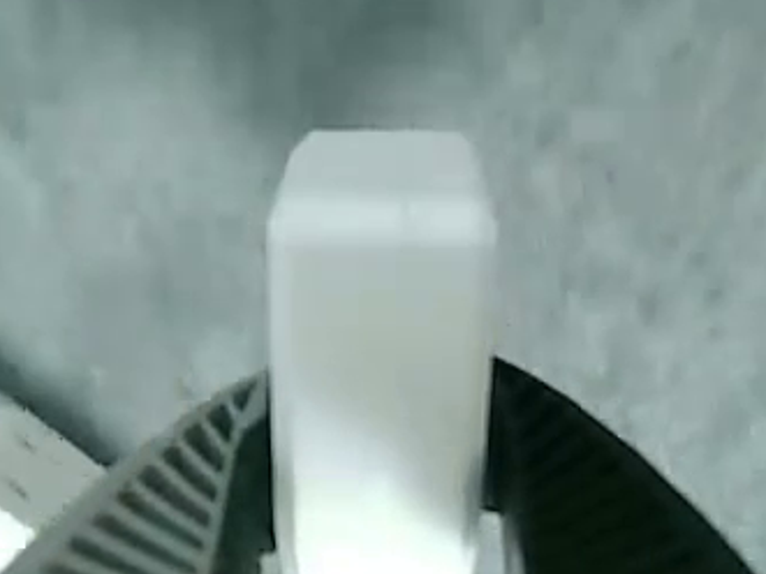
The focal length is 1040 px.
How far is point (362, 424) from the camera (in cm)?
10.6
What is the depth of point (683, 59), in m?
0.178
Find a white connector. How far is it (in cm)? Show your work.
Position in the image: (383, 274)
Edge pixels: (269, 391), (489, 391)
Span in the image = 489 − 269 = 220 px
Actual span ≈ 2.2 cm
Depth = focal length × actual span / span in the image = 1040 × 2.2 / 220 = 10.4 cm
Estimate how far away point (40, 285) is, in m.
0.191
